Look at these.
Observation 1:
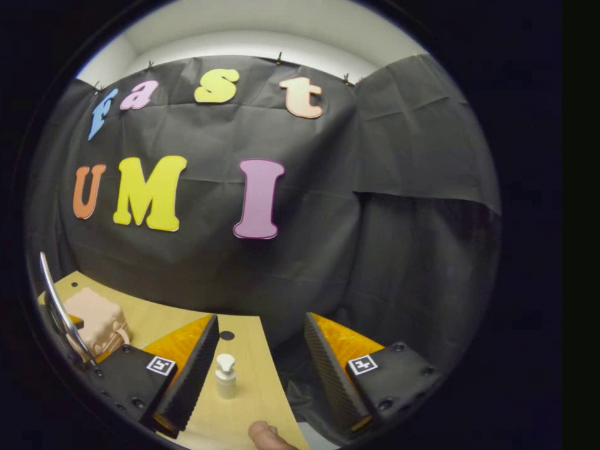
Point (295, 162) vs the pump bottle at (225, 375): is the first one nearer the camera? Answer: No.
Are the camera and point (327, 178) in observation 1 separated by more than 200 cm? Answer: No.
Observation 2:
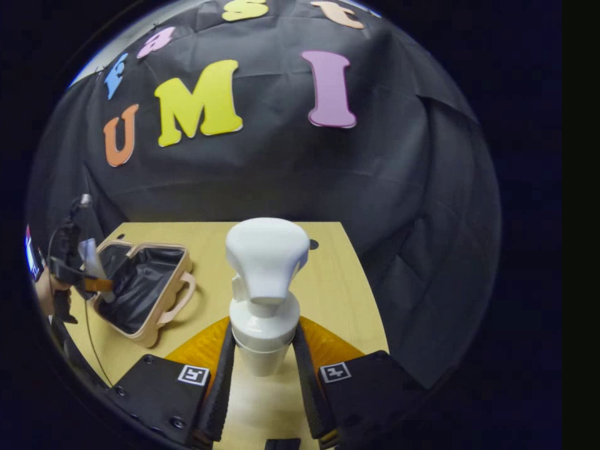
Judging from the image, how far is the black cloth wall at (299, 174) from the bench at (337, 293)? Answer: Approximately 46 cm.
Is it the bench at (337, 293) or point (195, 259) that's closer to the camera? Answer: The bench at (337, 293) is the nearer one.
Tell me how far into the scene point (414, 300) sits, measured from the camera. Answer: Roughly 89 cm.
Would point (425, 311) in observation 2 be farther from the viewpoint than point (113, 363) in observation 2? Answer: Yes.
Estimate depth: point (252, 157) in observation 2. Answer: 65 cm from the camera.
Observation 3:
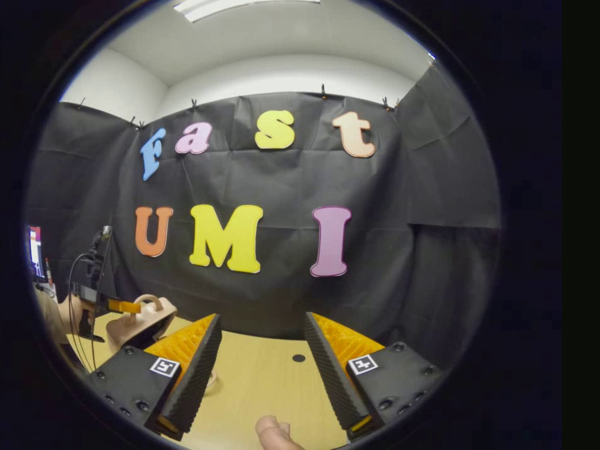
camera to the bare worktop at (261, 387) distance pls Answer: 47 cm, roughly.
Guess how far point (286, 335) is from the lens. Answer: About 82 cm.
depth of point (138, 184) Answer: It's about 95 cm away.
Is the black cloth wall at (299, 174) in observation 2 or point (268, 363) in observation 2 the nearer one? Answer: Closer: point (268, 363) in observation 2
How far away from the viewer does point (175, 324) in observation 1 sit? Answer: I'd estimate 57 cm.
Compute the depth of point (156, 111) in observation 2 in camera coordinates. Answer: Close to 51 cm.
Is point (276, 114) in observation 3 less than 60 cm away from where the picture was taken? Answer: No.
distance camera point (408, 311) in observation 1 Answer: It's 62 cm away.
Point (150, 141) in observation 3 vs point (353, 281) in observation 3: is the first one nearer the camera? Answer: No.
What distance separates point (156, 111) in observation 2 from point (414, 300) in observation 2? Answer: The distance is about 149 cm.
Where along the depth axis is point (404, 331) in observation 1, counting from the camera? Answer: The depth is 61 cm.
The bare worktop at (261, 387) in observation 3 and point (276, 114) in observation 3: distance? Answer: 133 cm or so.
